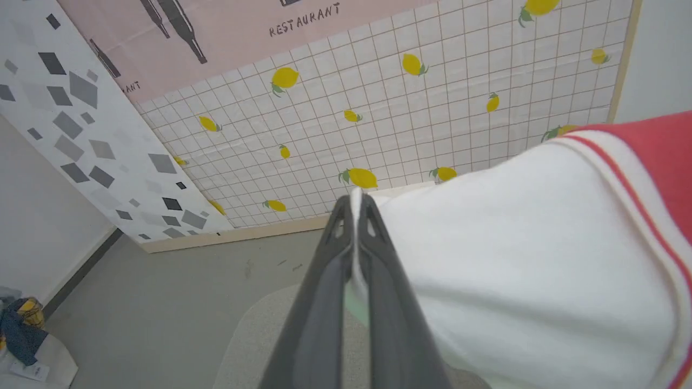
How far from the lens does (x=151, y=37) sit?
0.65 meters

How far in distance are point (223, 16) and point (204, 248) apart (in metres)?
0.96

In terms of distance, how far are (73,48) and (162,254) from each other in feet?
3.05

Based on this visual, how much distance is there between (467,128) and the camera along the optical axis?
73.1cm

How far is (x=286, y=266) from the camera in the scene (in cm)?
96.3

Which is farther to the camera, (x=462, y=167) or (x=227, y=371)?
(x=462, y=167)

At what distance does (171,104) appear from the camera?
75.9cm

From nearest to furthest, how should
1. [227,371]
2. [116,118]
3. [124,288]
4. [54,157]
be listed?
[227,371] → [116,118] → [54,157] → [124,288]

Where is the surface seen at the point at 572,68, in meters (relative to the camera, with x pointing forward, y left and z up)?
(0.610, -0.543, 0.277)

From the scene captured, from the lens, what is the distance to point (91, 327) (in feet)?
3.37

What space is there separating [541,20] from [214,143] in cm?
91.6

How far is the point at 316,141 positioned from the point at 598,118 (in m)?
0.77

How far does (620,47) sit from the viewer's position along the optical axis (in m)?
0.57

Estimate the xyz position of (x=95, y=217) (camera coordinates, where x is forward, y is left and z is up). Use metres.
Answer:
(1.416, 1.376, -0.186)

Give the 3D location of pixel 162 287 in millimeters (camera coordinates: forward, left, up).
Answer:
(1078, 758, -433)

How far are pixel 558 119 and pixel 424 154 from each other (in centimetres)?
35.6

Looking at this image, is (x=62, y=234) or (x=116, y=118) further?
(x=62, y=234)

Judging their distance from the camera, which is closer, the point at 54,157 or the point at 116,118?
the point at 116,118

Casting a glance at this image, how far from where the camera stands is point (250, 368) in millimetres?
348

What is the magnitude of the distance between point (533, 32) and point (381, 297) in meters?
0.75

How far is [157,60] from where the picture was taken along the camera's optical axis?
2.239ft

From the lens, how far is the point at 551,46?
58.7cm

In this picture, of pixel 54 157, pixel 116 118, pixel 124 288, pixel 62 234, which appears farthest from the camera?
pixel 62 234
